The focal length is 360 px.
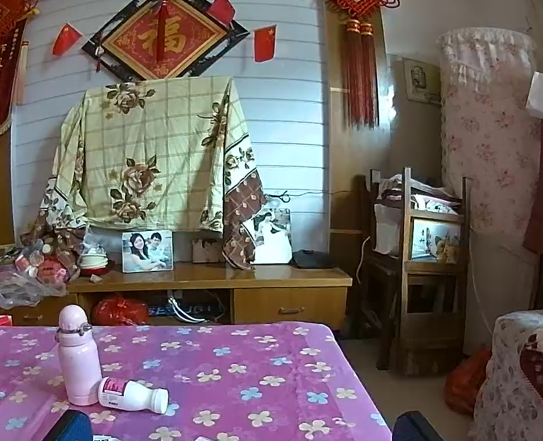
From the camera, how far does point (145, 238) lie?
1667 millimetres

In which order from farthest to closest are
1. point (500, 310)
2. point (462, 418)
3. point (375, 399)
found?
point (500, 310) → point (375, 399) → point (462, 418)

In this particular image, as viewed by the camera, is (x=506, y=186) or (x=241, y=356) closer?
(x=241, y=356)

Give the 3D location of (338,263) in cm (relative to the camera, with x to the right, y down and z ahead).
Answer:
(36.2, 22.2, 189.0)

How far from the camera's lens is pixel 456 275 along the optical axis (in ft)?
4.909

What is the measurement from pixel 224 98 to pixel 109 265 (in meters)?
0.994

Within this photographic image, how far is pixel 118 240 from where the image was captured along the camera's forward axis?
167.3cm

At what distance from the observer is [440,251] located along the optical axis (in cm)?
150.2

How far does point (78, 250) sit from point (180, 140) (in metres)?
0.712

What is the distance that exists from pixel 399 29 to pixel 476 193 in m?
1.105

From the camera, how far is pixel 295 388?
573 millimetres

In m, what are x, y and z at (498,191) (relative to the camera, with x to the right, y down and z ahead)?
(1.098, -0.214, 1.500)

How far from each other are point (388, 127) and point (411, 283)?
91.0cm

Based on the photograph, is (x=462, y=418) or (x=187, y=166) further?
(x=187, y=166)

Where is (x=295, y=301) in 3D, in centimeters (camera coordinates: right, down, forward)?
(10.9, 35.7, 156.3)

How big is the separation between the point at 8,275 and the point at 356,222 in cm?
178.3

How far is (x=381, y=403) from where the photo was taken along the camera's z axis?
1.211 metres

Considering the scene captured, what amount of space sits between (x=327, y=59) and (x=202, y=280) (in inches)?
53.66

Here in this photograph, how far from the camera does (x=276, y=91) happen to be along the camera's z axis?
1.831 m

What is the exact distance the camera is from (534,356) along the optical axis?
0.651 m

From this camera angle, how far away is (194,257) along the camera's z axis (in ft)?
5.910

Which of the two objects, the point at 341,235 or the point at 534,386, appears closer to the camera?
the point at 534,386

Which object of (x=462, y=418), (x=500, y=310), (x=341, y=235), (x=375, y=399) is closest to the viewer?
(x=462, y=418)
